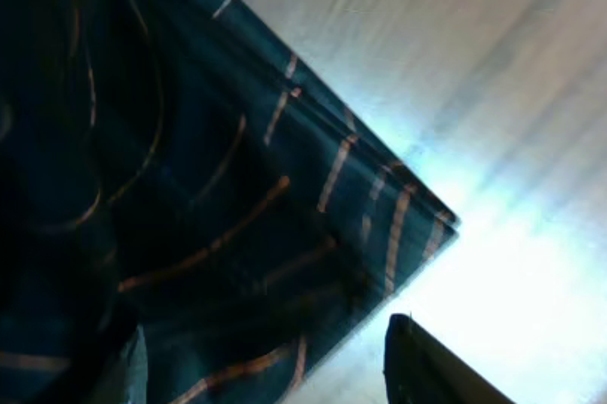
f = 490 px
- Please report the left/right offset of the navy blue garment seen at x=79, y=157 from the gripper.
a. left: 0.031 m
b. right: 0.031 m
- a
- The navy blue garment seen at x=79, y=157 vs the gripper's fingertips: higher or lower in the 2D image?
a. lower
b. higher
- b
